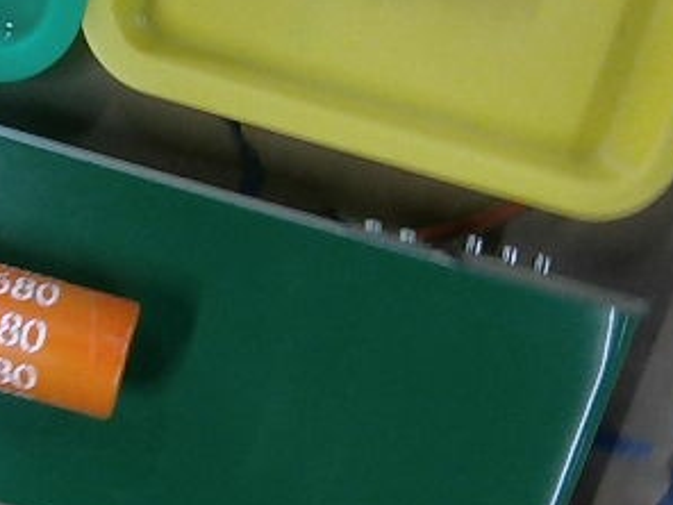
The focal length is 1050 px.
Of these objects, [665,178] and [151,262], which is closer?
[151,262]

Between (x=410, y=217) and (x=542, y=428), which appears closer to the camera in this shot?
(x=542, y=428)

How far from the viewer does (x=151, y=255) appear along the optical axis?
0.412 meters

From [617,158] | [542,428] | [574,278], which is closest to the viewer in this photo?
[542,428]

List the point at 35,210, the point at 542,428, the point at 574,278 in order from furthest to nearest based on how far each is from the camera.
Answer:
the point at 574,278 > the point at 542,428 > the point at 35,210

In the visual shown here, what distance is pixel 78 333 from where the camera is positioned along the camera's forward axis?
380mm

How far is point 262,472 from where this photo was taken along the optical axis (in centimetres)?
43.1

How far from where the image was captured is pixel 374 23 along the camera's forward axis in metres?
0.475

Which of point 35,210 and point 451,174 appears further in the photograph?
point 451,174

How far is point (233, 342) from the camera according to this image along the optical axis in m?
0.421

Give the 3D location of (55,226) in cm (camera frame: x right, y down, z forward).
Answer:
(-11.0, -1.1, 40.6)

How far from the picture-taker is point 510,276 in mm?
428

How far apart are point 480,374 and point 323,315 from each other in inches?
2.69

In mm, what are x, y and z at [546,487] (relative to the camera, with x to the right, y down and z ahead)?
(86, 98, 444)

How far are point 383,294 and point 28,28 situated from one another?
0.615ft

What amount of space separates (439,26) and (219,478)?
0.220 m

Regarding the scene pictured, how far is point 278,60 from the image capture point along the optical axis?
473mm

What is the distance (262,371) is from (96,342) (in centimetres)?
7.4

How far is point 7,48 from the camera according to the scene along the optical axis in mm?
431

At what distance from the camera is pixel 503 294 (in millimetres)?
429

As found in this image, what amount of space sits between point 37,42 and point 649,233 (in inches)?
11.36

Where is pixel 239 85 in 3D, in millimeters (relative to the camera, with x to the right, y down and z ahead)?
(-41, -70, 446)

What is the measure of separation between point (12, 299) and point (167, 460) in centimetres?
9.7
